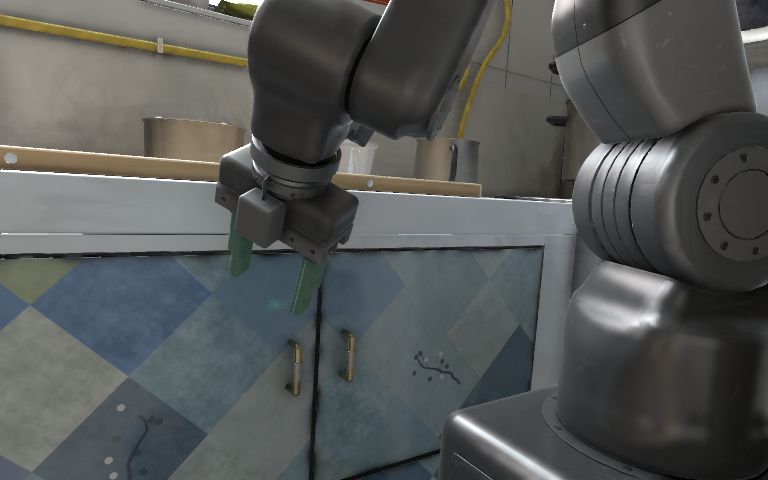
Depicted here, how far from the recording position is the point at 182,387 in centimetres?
55.6

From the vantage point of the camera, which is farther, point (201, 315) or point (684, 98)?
point (201, 315)

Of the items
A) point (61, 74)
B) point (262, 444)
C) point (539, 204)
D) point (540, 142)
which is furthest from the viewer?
point (540, 142)

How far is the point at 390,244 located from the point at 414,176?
1.571ft

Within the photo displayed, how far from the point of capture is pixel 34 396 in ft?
1.571

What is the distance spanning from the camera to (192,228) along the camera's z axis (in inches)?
21.30

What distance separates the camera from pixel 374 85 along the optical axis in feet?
0.984

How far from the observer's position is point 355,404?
690 millimetres

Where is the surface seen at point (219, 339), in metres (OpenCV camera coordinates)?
(-0.192, 0.116, 0.572)

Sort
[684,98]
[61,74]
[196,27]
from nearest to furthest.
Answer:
[684,98] → [61,74] → [196,27]

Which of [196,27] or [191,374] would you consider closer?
[191,374]

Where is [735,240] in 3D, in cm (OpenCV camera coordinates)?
(22.2, 0.0, 30.9)

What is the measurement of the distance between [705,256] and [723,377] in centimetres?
7.6

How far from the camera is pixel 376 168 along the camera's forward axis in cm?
131.3

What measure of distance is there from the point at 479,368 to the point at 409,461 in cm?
18.6

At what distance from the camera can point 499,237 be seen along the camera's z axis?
2.655 ft

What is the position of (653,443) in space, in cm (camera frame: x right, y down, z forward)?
(17.6, 13.3, 32.0)

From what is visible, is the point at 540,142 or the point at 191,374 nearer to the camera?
the point at 191,374

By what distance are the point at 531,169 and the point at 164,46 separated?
1.161 metres

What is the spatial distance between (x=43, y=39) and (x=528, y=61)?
4.287ft

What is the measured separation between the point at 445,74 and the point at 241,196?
177 millimetres

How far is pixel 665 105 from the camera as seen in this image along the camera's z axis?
0.310 m

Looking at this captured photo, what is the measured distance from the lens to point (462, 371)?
0.798 meters
